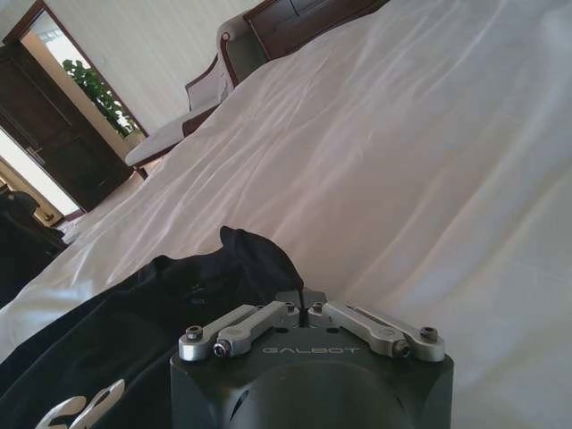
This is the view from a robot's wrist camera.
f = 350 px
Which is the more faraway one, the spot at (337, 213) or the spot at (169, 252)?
I'd go with the spot at (169, 252).
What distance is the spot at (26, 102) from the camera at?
Maybe 4.11 m.
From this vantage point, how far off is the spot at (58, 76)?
The camera is 4.41 m from the spot at (58, 76).
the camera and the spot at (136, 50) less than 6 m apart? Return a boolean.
True
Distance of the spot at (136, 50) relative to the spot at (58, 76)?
~1.47 m
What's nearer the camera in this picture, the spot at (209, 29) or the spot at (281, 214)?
The spot at (281, 214), I think.
